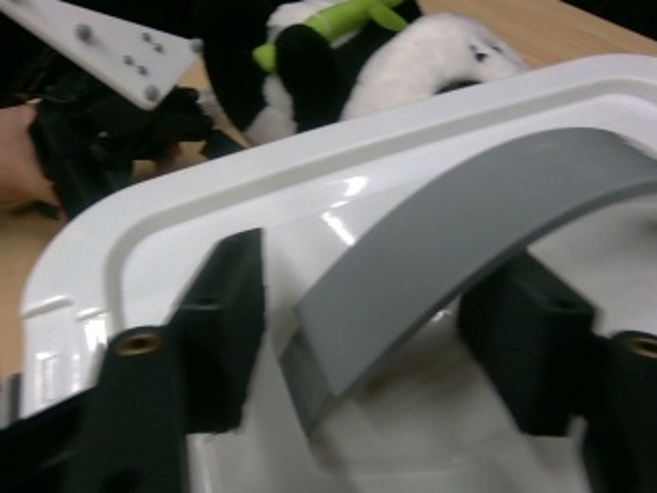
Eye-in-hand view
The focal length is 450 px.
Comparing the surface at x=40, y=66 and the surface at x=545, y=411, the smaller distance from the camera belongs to the surface at x=545, y=411.
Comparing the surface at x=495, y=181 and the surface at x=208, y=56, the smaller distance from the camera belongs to the surface at x=495, y=181.
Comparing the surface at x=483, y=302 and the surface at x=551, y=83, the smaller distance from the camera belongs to the surface at x=483, y=302.
